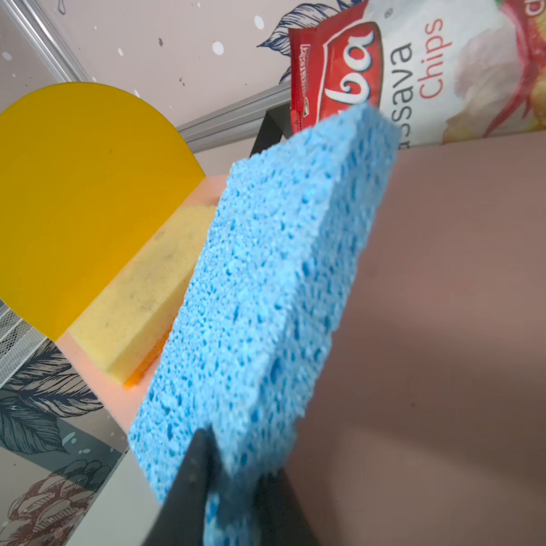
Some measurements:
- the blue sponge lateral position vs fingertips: 0.4 centimetres to the right
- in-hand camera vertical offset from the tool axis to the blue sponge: 3.6 centimetres up
